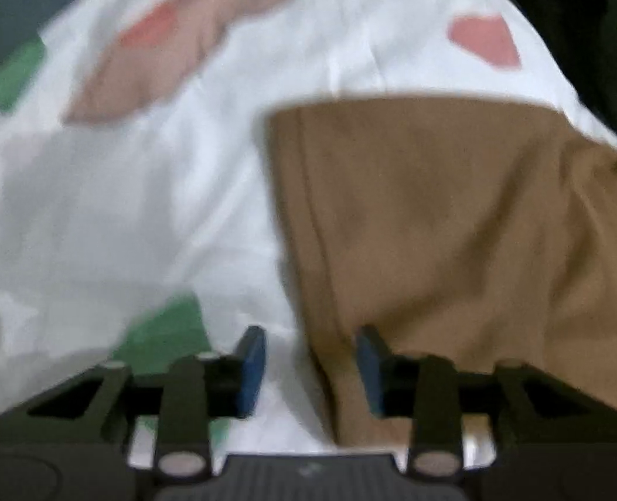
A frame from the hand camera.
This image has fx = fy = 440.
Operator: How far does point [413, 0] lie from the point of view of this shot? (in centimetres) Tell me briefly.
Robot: 25.3 centimetres or so.
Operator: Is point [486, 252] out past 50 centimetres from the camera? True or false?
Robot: False.
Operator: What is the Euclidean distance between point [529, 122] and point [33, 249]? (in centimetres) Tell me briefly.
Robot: Best guess: 30.8 centimetres.
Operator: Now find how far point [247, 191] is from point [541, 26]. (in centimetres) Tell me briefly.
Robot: Just about 33.8 centimetres.
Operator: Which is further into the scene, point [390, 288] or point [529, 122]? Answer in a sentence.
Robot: Point [529, 122] is more distant.
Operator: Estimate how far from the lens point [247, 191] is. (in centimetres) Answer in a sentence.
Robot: It's about 22.1 centimetres away.
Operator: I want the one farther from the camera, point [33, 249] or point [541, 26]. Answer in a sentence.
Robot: Point [541, 26], it's more distant.
